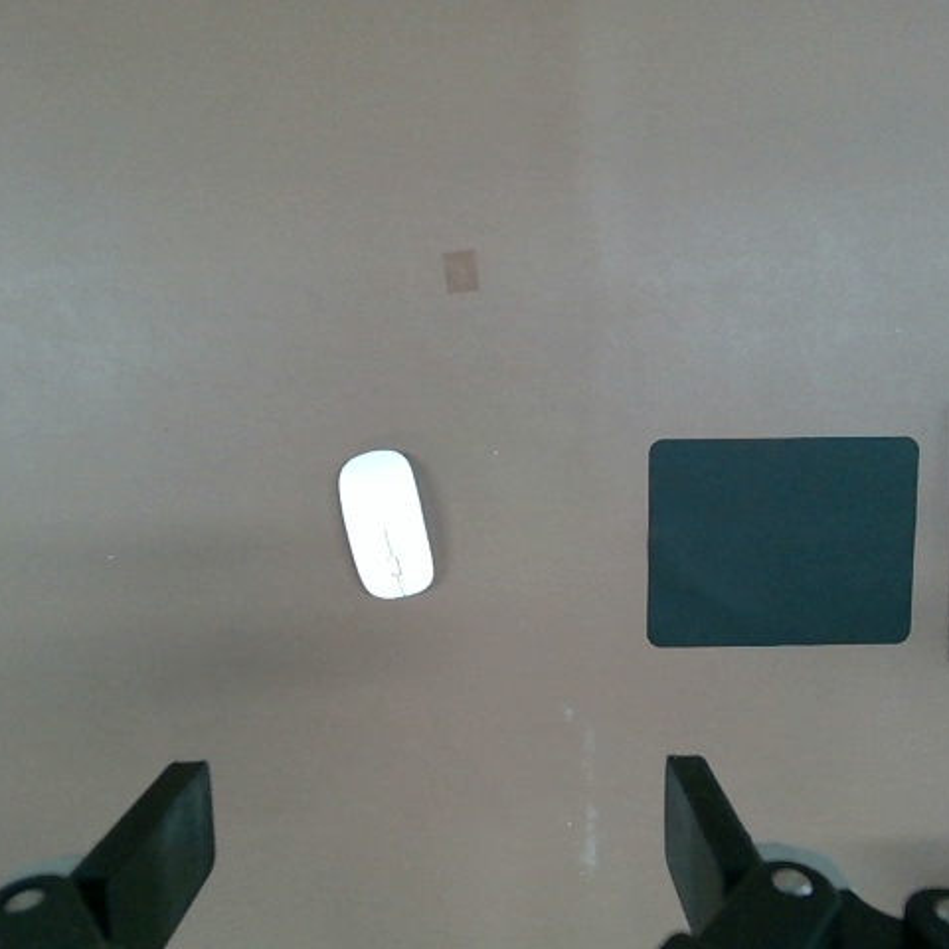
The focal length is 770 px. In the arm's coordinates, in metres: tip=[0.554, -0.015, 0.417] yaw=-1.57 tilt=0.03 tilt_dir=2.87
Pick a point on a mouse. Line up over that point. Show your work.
Mouse: pixel (380, 505)
Going straight down, the gripper lands at: (482, 497)
Offset right in the image: about -0.076 m
Offset up in the image: about -0.002 m
Image right, in the arm's axes = (cos(yaw), sin(yaw)) = (cos(-1.57), sin(-1.57)) = (0.001, -1.000)
Image up, in the arm's axes = (-sin(yaw), cos(yaw)) = (1.000, 0.001)
Move = offset right * image right + offset up * image up = -0.076 * (0.001, -1.000) + (-0.002) * (1.000, 0.001) = (-0.002, 0.076) m
New position = tip + move = (0.554, -0.015) + (-0.002, 0.076) = (0.552, 0.061) m
Length of the move = sqrt((-0.002)^2 + 0.076^2) = 0.076 m
Lined up before the move (within 0.02 m)? 0.076 >= 0.02, so no
